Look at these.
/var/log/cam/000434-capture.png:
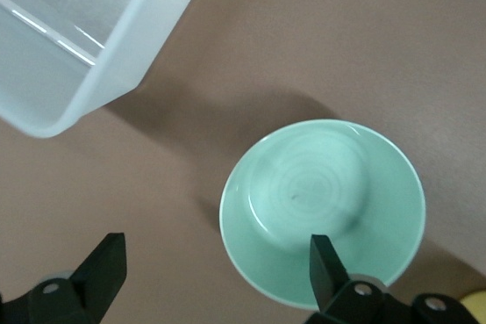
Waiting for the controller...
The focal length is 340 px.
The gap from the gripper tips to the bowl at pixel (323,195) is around 11 cm.
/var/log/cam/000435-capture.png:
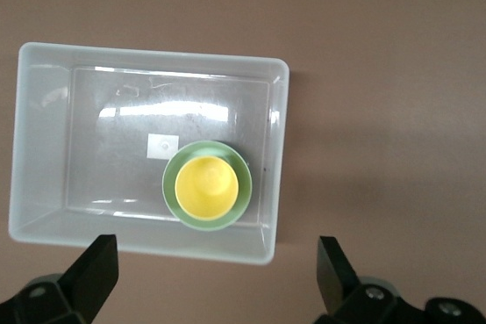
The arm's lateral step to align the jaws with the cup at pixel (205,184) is 3 cm to the left.
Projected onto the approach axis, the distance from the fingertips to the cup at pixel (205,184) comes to 27 cm.
